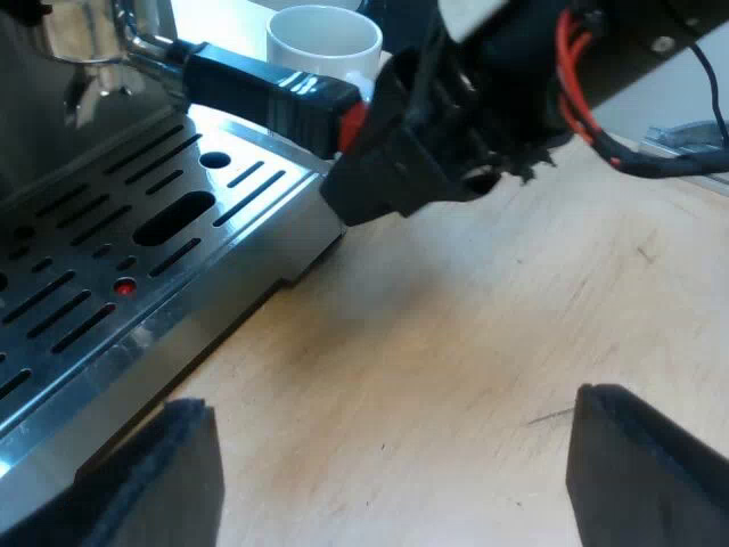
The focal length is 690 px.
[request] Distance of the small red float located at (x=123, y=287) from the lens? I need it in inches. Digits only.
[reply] 13.6
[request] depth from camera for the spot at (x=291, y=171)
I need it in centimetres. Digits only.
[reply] 42.4
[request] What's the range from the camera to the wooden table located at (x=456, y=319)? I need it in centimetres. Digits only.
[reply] 43.0
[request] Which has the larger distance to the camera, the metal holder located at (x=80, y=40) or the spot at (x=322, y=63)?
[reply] spot at (x=322, y=63)
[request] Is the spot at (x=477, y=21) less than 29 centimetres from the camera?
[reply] Yes.
